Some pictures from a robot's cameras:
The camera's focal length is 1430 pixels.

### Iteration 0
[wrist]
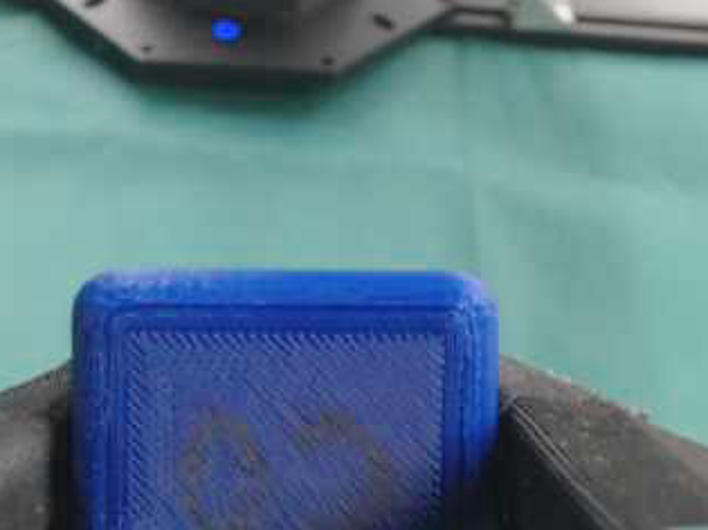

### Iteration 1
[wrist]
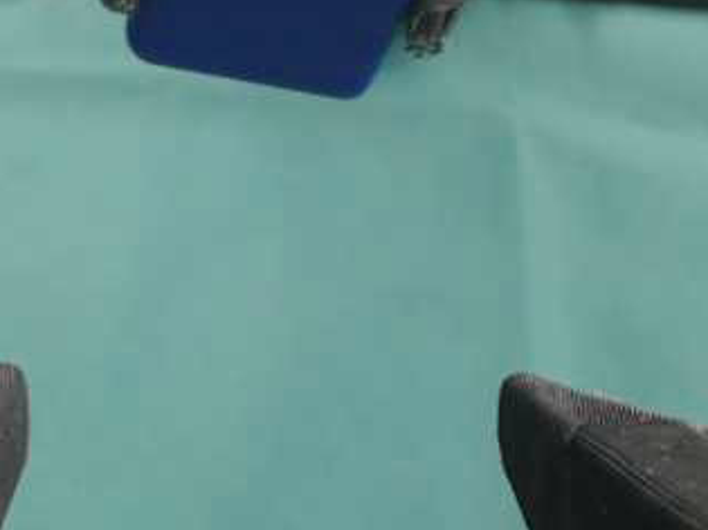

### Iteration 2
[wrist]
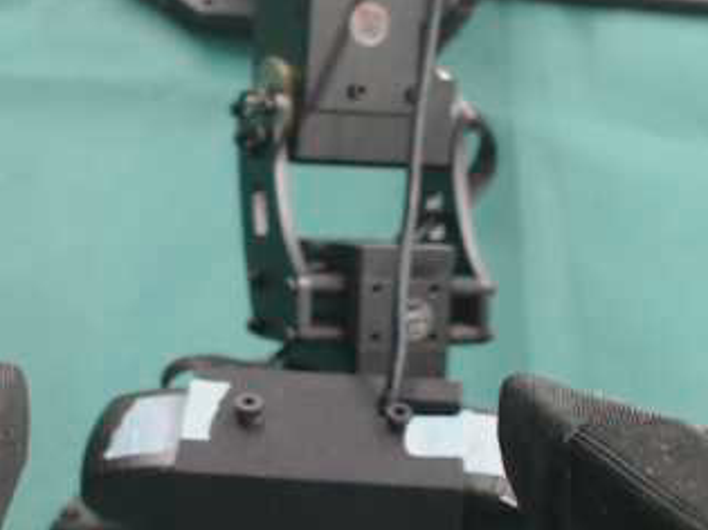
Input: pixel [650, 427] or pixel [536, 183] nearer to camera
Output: pixel [650, 427]
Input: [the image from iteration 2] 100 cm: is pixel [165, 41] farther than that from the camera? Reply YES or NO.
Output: NO
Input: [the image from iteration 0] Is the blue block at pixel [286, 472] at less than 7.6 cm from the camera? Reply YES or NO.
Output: NO
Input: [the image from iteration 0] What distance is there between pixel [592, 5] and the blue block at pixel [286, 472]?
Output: ~59.1 cm
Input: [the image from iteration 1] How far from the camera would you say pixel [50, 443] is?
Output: ~49.3 cm
